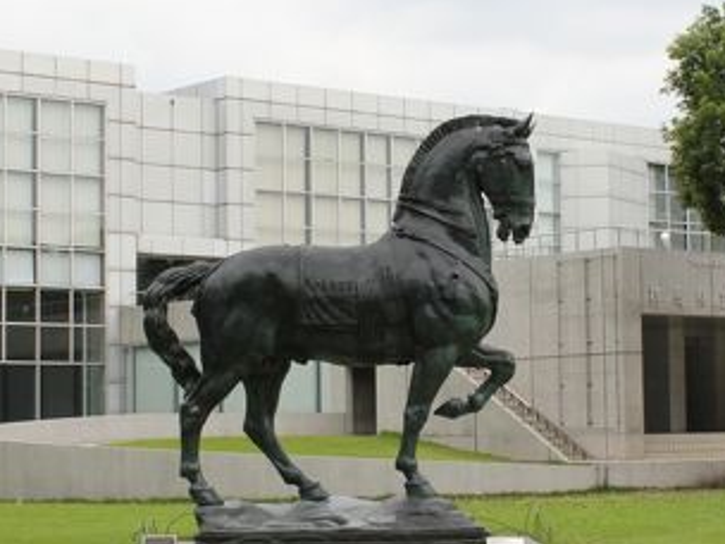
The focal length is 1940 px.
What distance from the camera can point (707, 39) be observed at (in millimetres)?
41740

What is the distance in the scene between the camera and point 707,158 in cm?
4109

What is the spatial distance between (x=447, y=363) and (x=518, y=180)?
2056mm

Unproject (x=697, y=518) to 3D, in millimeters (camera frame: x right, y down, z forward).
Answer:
(4638, 3416, 26837)

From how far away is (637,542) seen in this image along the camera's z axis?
2198 cm

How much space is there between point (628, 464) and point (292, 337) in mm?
19838

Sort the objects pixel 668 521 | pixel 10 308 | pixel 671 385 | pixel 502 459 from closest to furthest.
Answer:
pixel 668 521 < pixel 502 459 < pixel 671 385 < pixel 10 308

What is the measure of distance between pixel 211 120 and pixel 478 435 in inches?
1014

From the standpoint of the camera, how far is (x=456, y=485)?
120ft

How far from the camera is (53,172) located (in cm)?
6247

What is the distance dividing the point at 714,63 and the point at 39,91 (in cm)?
2788

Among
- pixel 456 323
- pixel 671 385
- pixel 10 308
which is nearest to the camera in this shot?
pixel 456 323

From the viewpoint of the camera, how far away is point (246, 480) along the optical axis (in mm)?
35310

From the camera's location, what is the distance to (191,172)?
65854 millimetres

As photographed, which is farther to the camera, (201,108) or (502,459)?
(201,108)

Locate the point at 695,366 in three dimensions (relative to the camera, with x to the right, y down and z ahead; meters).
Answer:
(9.39, 2.66, 54.67)

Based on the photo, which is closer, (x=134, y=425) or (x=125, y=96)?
(x=134, y=425)

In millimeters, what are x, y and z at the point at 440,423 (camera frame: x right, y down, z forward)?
(1827, 3567, 45725)

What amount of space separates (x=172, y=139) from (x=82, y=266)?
227 inches

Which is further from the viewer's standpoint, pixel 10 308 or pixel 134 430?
pixel 10 308

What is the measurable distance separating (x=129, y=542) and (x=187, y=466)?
2408 millimetres

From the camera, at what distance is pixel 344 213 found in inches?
2721

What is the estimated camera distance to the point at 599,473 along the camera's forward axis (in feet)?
125
